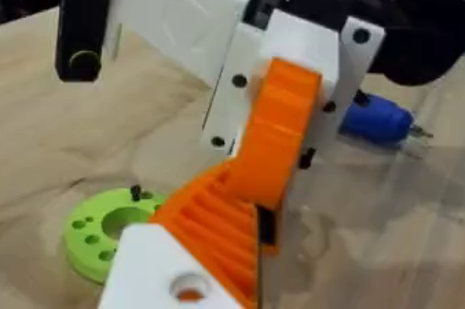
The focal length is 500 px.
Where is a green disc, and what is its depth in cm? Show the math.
Pixel: (109, 210)
Endpoints: (73, 267), (130, 188)
Size in the image = √((130 - 73)² + (267 - 188)²) = 97 px
Actual size ≈ 7.4 cm
Depth = focal length · actual size / size in the image = 500 · 7.4 / 97 = 38.1 cm
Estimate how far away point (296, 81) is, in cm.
17.7
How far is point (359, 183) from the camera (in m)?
0.47
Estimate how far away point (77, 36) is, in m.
0.31
